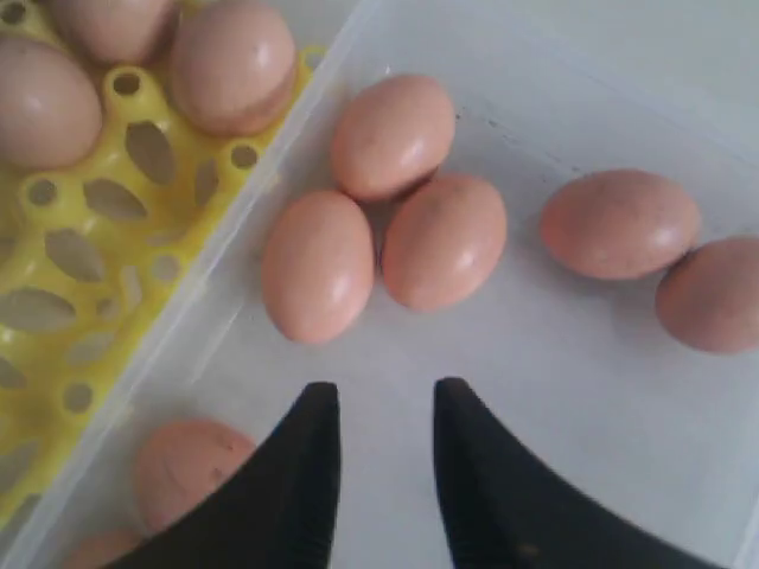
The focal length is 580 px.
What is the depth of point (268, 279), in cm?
20.8
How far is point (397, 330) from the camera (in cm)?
24.7
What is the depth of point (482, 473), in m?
0.081
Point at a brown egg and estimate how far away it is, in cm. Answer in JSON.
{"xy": [394, 135], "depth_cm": 21.6}
